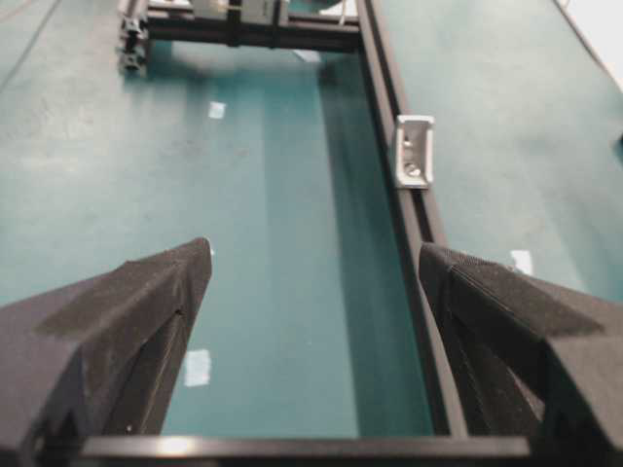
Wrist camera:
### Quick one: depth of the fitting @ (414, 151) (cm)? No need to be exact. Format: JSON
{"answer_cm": 34}

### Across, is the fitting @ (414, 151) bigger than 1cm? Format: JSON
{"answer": true}

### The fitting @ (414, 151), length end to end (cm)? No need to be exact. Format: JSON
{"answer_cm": 4}

